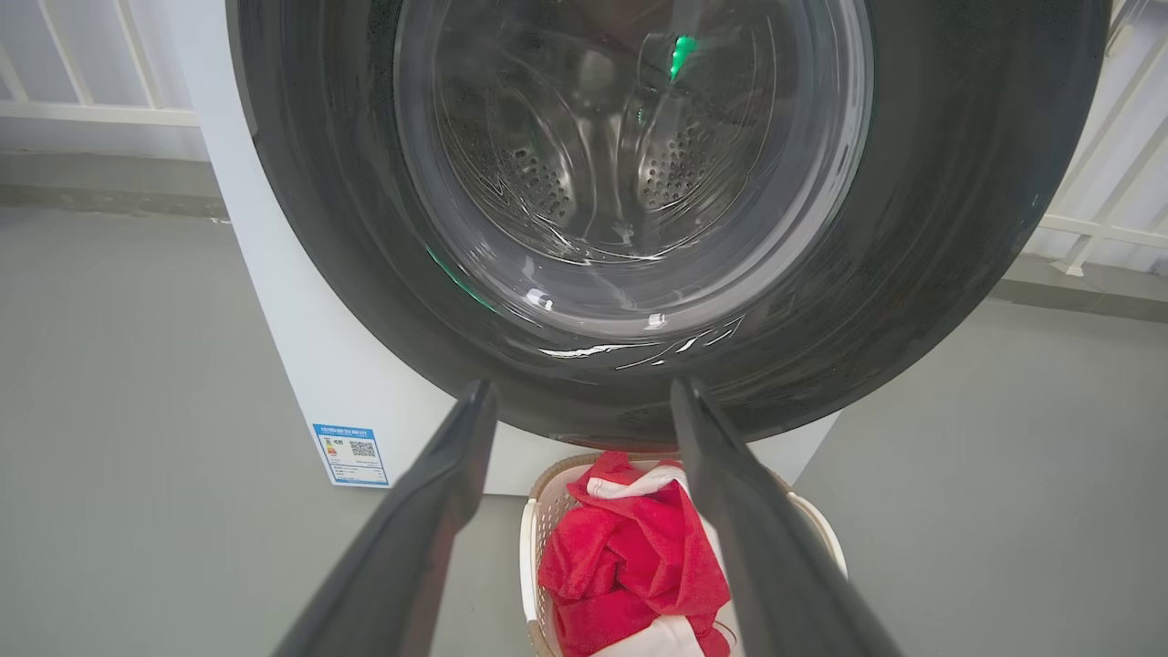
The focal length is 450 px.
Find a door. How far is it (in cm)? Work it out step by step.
Pixel: (912, 274)
Endpoints: (291, 225), (1037, 225)
Size in the image = 1037 − 291 = 746 px
Real size ≈ 46.1 cm
Depth = focal length × real size / size in the image = 450 × 46.1 / 746 = 27.8 cm
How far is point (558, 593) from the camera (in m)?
0.415
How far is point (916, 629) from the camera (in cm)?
48.2
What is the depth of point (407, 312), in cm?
35.5
